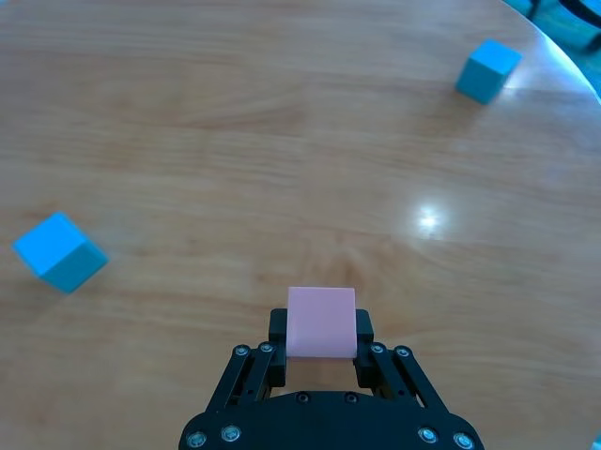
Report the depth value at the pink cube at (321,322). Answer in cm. I'd say 16 cm.
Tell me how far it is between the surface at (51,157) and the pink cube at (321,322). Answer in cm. Looks like 25 cm.
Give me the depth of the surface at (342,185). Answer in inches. Maybe 10 in.
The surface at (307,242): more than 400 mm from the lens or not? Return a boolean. false
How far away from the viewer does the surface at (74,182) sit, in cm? Roughly 27 cm from the viewpoint.
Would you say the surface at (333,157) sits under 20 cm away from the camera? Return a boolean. false
